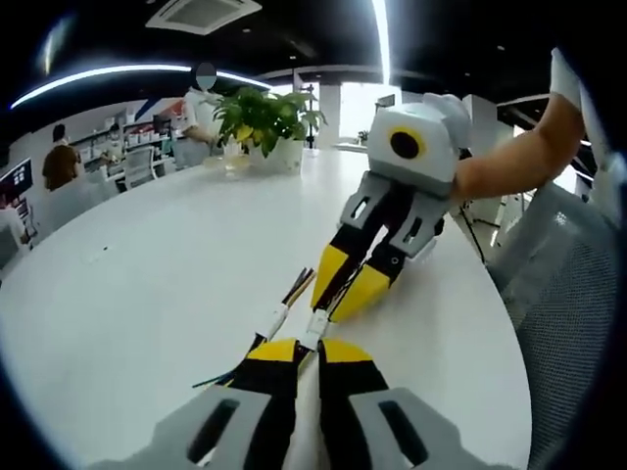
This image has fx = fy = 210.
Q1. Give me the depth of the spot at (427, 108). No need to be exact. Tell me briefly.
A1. About 5 in.

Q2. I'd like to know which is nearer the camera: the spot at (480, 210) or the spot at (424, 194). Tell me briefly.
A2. The nearer one is the spot at (424, 194).

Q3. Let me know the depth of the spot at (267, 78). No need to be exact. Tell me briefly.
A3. The camera is 183 in from the spot at (267, 78).

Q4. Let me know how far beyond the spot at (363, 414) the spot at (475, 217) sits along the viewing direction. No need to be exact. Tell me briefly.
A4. Around 101 in, I think.

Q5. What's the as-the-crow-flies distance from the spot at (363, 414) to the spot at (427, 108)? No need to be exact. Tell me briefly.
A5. I get 8 in.

